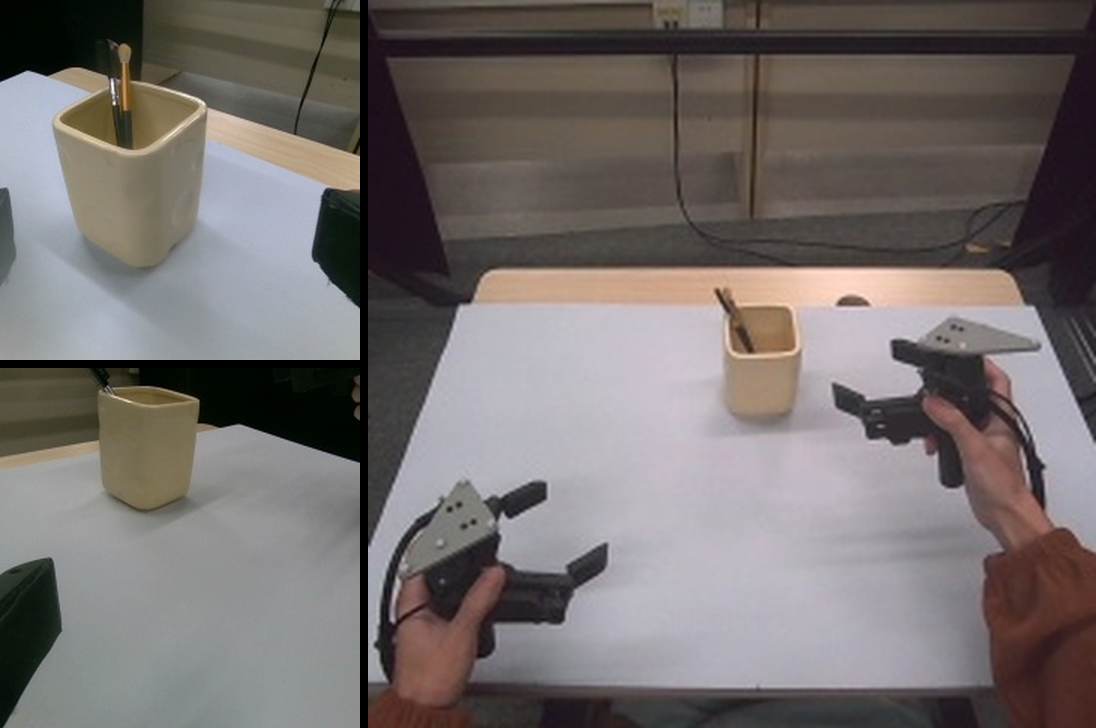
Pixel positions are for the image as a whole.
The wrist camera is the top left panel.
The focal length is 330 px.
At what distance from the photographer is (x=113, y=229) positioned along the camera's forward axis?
22.0 cm

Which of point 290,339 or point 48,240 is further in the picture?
point 48,240

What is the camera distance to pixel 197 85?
201.5 cm

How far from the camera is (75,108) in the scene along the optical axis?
215mm

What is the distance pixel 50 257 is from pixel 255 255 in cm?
16.1

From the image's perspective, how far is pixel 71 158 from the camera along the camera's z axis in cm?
20.2

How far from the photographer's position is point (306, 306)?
0.231 meters

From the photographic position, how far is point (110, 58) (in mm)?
239

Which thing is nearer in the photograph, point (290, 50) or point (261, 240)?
point (261, 240)

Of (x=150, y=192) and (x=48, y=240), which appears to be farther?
(x=48, y=240)

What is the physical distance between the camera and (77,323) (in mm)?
210

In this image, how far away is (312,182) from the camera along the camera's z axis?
0.332 metres

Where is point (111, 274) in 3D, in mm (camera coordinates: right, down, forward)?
(-52, 72, 240)

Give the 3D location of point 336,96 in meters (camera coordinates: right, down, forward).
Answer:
(0.582, -0.314, 1.314)

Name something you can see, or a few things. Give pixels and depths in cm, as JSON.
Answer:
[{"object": "cup", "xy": [134, 179], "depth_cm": 18.2}, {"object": "gold-handled brush", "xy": [126, 83], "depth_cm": 23.9}]

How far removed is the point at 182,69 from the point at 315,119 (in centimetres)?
69.6

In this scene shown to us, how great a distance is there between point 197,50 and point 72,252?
141.8 centimetres

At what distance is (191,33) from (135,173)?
1454 millimetres
